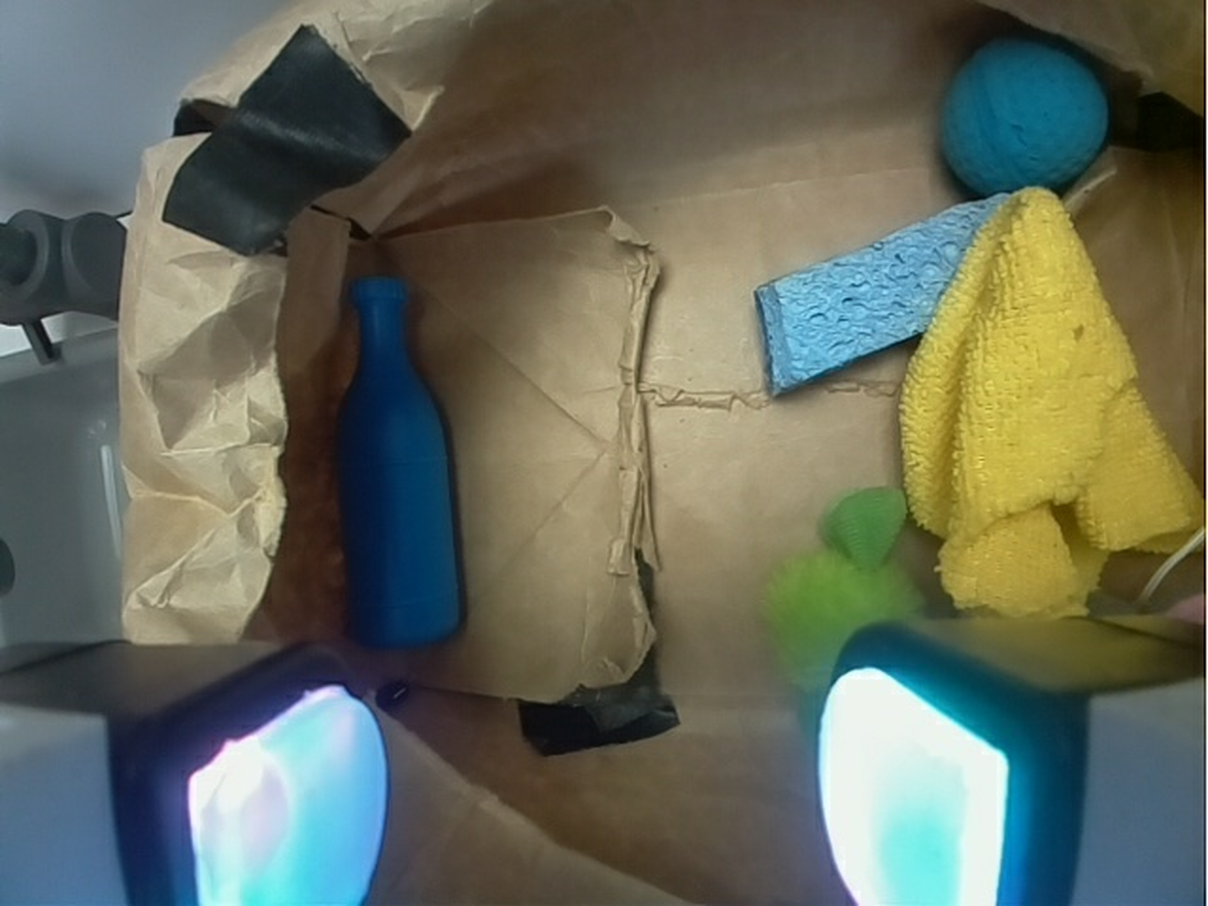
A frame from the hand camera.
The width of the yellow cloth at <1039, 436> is 6 cm.
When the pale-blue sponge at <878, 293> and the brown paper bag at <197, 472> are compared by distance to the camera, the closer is the brown paper bag.
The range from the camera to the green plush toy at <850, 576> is 15 cm.
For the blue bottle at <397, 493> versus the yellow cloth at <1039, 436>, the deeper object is the blue bottle.
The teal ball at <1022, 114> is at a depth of 14 cm.
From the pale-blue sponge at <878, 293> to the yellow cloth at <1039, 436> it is 5 cm.
